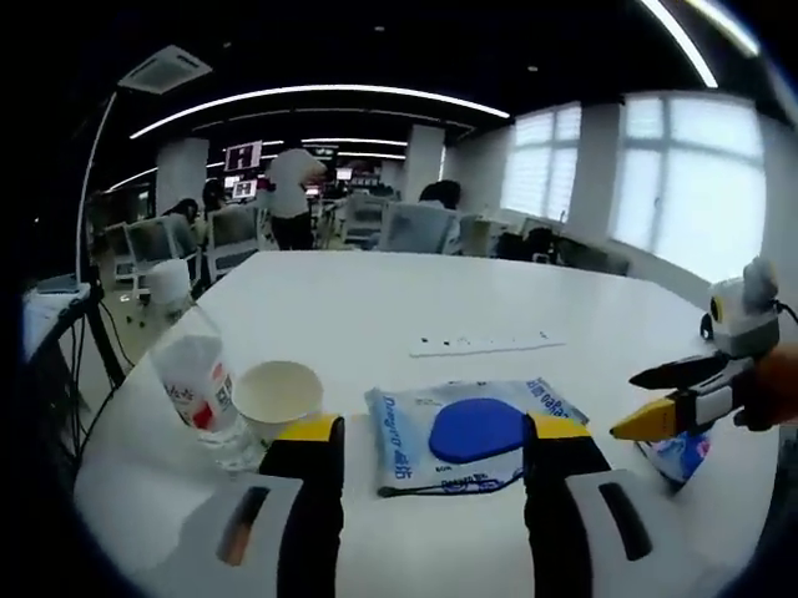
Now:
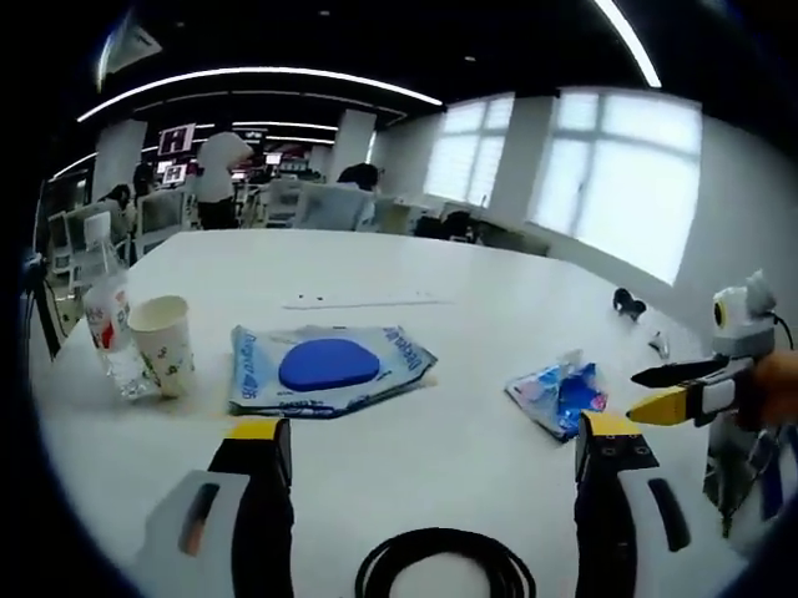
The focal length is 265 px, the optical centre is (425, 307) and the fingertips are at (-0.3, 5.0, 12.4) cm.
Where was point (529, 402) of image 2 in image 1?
[658, 454]
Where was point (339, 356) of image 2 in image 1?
[493, 420]
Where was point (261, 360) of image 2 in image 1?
[406, 429]
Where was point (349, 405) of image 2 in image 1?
[514, 475]
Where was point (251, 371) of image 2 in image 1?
[398, 445]
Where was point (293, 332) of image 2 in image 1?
[432, 389]
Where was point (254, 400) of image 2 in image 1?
[410, 480]
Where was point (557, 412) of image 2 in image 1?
[680, 463]
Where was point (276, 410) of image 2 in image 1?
[437, 489]
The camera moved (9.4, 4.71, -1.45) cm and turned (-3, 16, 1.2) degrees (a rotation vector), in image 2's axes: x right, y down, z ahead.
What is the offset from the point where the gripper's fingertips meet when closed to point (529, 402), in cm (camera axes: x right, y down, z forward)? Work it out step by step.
Same point in image 1: (658, 454)
Lens distortion: too large to triangulate
Depth ≈ 27.2 cm
Right of the camera ≈ 11.8 cm
Down from the camera ≈ 10.8 cm
From the fingertips = (right, down, depth) - fingertips = (11.8, 10.8, 27.2) - (-0.3, 5.0, 12.4) = (12.1, 5.8, 14.8) cm
Would the fingertips close on that exact spot? no
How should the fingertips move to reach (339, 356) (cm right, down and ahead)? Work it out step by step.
Same point in image 1: (493, 420)
Lens distortion: too large to triangulate
Depth ≈ 27.5 cm
Right of the camera ≈ -9.4 cm
Down from the camera ≈ 5.4 cm
From the fingertips = (right, down, depth) - fingertips = (-9.4, 5.4, 27.5) - (-0.3, 5.0, 12.4) = (-9.1, 0.4, 15.1) cm
Would the fingertips close on that exact spot? no
